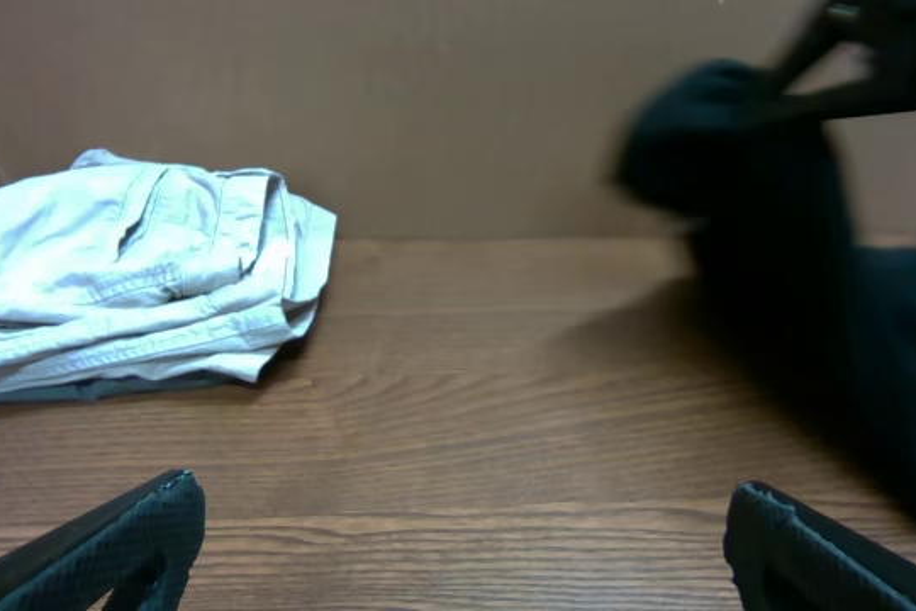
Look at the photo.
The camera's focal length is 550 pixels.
How far in the gripper's pointing direction does the dark cloth at (x=864, y=328) lie beyond the fingertips, in inches? Roughly is fine. Just the number.
8

How much lateral travel brings the tool tip in line with the dark cloth at (x=864, y=328), in inches? Roughly is fine. Just the number. Positive means right.
9

